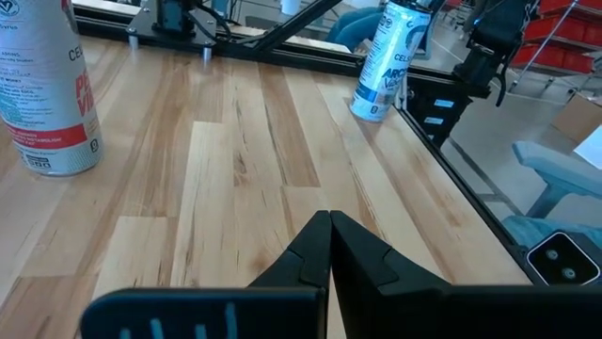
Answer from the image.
For this image, is the camera closer to the white-and-red slim can at (47, 89) or not, when compared with the surface at (134, 59)?
=> Yes
Let me know the depth of the surface at (489, 217). Write numbers in words.
=> Three hundred forty-three millimetres
Looking at this photo, is the surface at (300, 213) or the surface at (117, 227) farther from where the picture was taken?
=> The surface at (300, 213)
Of the surface at (546, 40) and the surface at (63, 105), which one is farther from the camera?
=> The surface at (546, 40)
Estimate the camera's range to the surface at (364, 257). Write numbers in words.
=> Seventy millimetres
